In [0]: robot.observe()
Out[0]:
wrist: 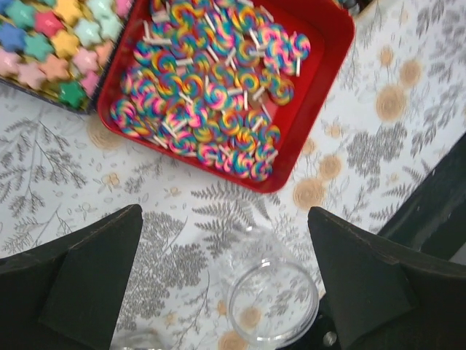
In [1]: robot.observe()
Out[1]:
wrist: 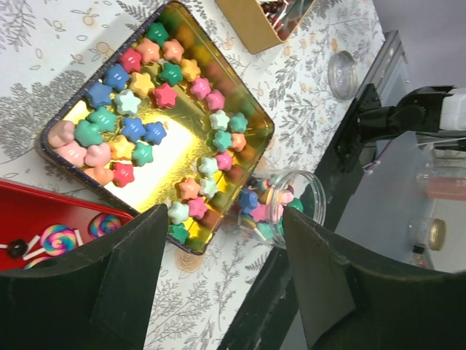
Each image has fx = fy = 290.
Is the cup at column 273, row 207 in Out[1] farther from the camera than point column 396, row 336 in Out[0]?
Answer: yep
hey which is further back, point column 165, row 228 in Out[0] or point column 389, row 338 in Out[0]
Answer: point column 165, row 228 in Out[0]
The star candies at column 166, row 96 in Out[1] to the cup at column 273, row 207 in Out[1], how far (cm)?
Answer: 15.4
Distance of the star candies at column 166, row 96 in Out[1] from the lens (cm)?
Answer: 28.1
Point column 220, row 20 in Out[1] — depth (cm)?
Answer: 34.3
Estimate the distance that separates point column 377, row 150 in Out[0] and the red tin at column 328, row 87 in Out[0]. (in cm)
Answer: 13.0
